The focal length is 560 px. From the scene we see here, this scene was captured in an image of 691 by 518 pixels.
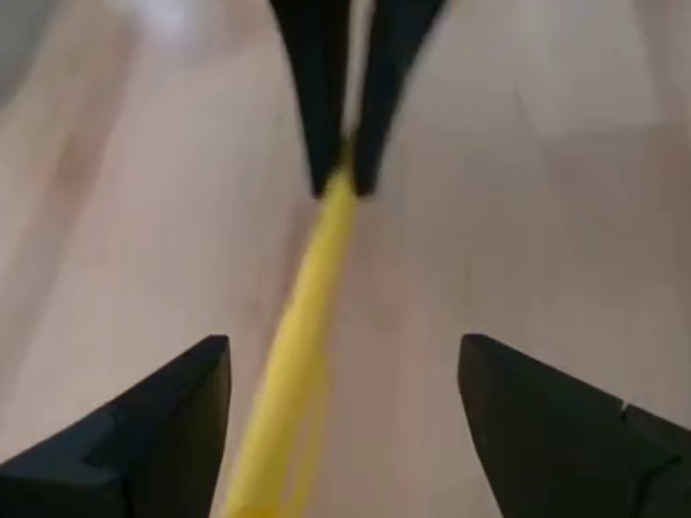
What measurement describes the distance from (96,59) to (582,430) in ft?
1.156

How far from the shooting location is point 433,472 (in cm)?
16.0

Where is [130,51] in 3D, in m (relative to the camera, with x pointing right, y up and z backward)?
(-0.129, 0.125, -0.328)

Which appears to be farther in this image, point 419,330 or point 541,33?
point 541,33

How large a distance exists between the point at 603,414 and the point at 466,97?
18.5 centimetres

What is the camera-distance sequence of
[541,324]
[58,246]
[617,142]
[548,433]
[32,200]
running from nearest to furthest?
1. [548,433]
2. [541,324]
3. [617,142]
4. [58,246]
5. [32,200]

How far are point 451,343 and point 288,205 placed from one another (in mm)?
90

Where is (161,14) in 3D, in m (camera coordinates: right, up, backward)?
(-0.114, 0.152, -0.341)

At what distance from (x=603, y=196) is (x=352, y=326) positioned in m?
0.095

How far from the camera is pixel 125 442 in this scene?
63 mm

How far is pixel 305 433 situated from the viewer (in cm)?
17.6

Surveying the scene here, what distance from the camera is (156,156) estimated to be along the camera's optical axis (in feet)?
0.882

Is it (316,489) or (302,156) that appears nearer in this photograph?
(316,489)

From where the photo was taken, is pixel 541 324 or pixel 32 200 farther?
pixel 32 200

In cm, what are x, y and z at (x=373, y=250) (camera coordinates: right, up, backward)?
(1.0, 0.3, -20.7)

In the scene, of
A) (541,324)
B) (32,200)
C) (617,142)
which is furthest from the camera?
(32,200)

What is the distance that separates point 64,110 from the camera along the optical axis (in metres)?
0.315

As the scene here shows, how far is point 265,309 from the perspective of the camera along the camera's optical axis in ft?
0.672

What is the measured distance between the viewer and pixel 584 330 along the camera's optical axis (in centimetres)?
17.2

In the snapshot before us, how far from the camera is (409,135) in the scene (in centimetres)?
23.3

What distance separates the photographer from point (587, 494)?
0.230ft

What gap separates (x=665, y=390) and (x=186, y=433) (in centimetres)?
13.7

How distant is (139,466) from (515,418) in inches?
2.17
